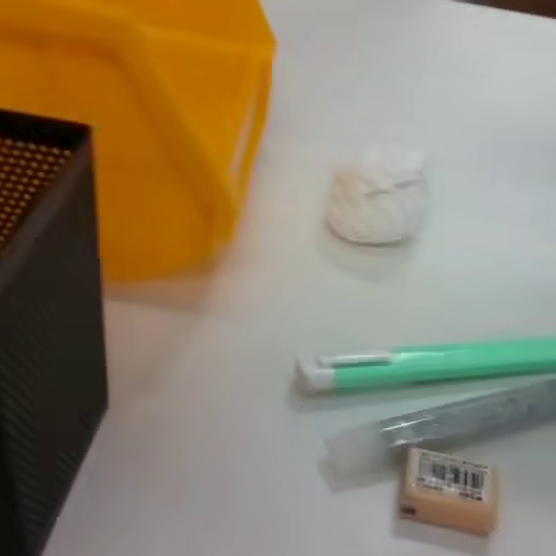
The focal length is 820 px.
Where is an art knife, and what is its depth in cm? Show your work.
Pixel: (447, 364)
Opposite edges: (441, 345), (444, 381)
Apparent size = √((444 − 441)² + (381 − 345)²) = 36 px
True size ≈ 1.4 cm
Distance = focal length × true size / apparent size = 820 × 1.4 / 36 = 31.9 cm
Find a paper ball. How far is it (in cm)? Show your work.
Pixel: (377, 198)
Opposite edges: (328, 189), (428, 204)
Apparent size = √((428 − 328)² + (204 − 189)²) = 101 px
True size ≈ 5.2 cm
Distance = focal length × true size / apparent size = 820 × 5.2 / 101 = 42.2 cm
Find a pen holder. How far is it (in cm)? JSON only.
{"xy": [0, 338], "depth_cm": 18.7}
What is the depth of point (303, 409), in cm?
30.1
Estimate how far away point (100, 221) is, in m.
0.32
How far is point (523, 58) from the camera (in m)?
0.60
